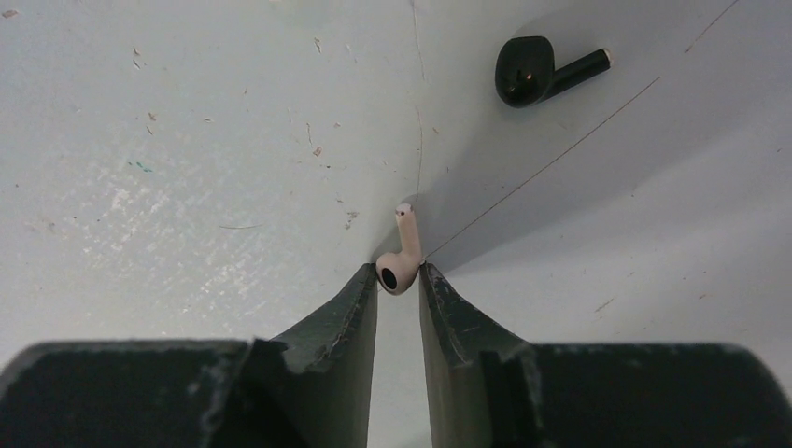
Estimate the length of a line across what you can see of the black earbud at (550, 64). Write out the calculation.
Real span ≈ 1.6 cm
Edges: (540, 36), (560, 92)
Apparent span = √((560 − 540)² + (92 − 36)²) = 59 px
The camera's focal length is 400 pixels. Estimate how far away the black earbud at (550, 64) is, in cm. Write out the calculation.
Distance from the camera = focal length × real span / apparent span = 400 × 1.6 / 59 = 10.8 cm
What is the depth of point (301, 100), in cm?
11.8
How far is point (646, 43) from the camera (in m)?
0.11
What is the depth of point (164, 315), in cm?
16.4
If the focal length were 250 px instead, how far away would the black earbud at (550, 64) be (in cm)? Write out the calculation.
Distance from the camera = focal length × real span / apparent span = 250 × 1.6 / 59 = 6.8 cm
